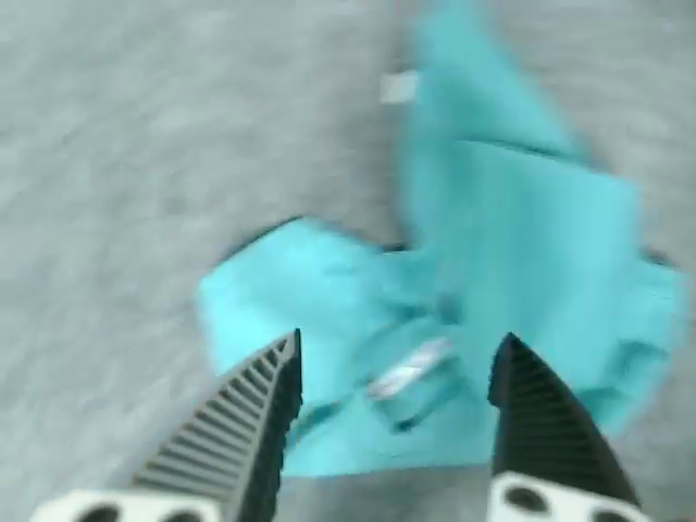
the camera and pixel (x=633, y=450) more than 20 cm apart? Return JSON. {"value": true}
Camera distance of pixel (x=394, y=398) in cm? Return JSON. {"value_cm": 26.9}
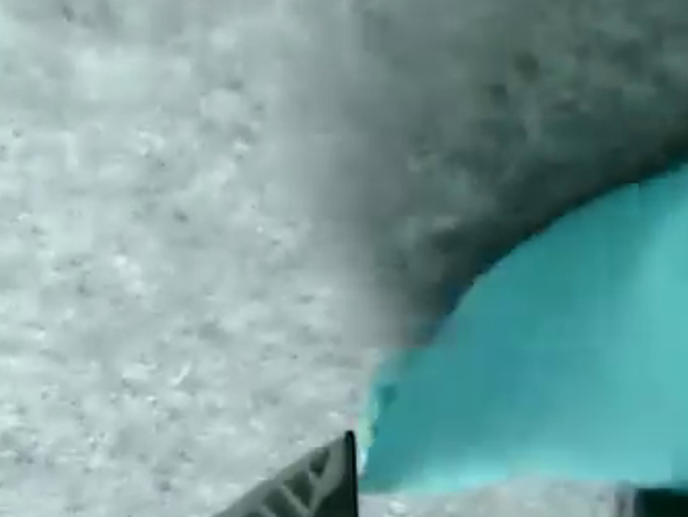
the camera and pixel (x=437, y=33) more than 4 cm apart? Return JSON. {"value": true}
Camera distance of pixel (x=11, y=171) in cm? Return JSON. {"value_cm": 11.4}
